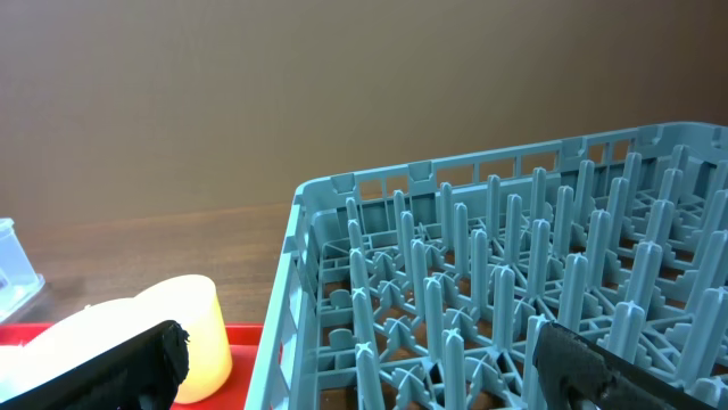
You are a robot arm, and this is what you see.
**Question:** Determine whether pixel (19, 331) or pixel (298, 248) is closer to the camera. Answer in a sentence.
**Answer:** Pretty sure it's pixel (298, 248).

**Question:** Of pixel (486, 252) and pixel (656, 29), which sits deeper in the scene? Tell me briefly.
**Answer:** Probably pixel (656, 29).

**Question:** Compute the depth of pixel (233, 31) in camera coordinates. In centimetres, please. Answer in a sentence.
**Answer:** I'd say 55.3 centimeters.

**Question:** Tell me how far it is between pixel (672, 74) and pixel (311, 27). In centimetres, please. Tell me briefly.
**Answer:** About 53.4 centimeters apart.

